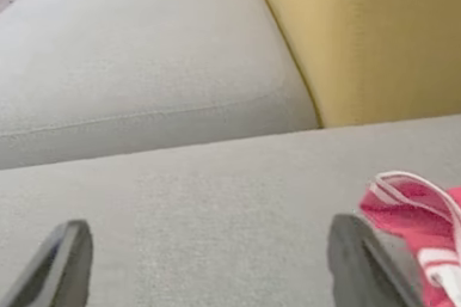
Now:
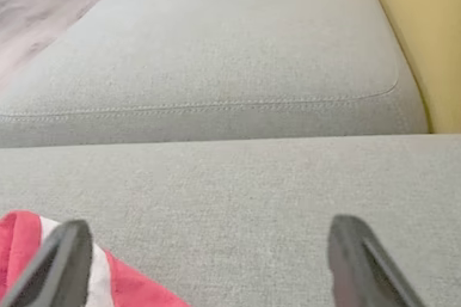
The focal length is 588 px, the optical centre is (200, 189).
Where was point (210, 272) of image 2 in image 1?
[97, 290]
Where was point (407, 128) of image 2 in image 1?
[293, 126]
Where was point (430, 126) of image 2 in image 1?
[319, 121]
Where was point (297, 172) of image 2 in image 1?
[183, 180]
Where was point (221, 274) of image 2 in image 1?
[108, 290]
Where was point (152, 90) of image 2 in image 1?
[44, 110]
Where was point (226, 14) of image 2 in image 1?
[116, 29]
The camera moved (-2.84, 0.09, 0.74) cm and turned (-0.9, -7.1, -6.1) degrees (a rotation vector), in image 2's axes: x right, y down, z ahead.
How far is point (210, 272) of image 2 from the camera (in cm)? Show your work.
Same point in image 1: (97, 290)
Lens distortion: small
Corrected for the turn = (97, 290) rotated by (0.9, 7.1, 6.1) degrees = (161, 272)
Shift in x = 161 − 210 = -49 px
Pixels from centre = 161 − 200 = -39 px
Depth = (focal length × move right − pixels from centre × move ahead) / shift = (588 × (-2.84) − (-39) × 0.74) / (-49) = (-1669.92 − (-28.86)) / (-49) = -1641.06 / (-49) = 33.5 cm
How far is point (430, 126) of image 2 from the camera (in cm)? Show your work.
Same point in image 1: (319, 121)
Lens distortion: small
Corrected for the turn = (319, 121) rotated by (0.9, 7.1, 6.1) degrees = (405, 127)
Shift in x = 405 − 430 = -25 px
Pixels from centre = 405 − 200 = 205 px
Depth = (focal length × move right − pixels from centre × move ahead) / shift = (588 × (-2.84) − 205 × 0.74) / (-25) = (-1669.92 − 151.7) / (-25) = -1821.62 / (-25) = 72.9 cm
